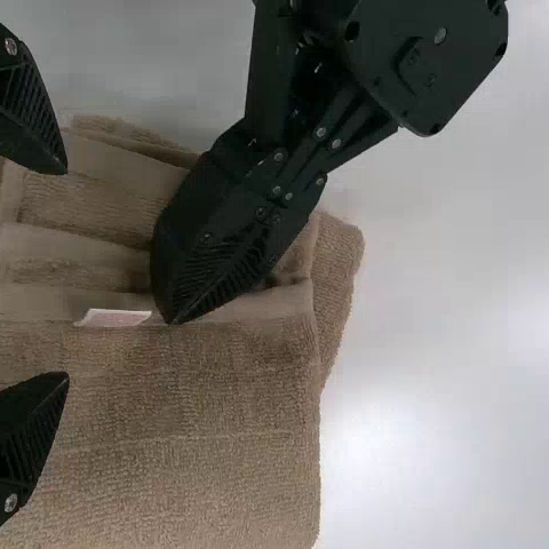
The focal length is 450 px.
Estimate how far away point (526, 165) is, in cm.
36.2
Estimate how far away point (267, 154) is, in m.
0.179
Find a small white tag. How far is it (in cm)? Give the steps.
Position in the image: (97, 317)
Opposite edges: (84, 318), (149, 318)
Span in pixels = 149 − 84 = 65 px
Real span ≈ 3.3 cm
Distance = focal length × real span ÷ span in pixels = 450 × 3.3 ÷ 65 = 22.8 cm
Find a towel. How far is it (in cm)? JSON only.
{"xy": [185, 446], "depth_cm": 23.4}
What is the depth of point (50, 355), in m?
0.217
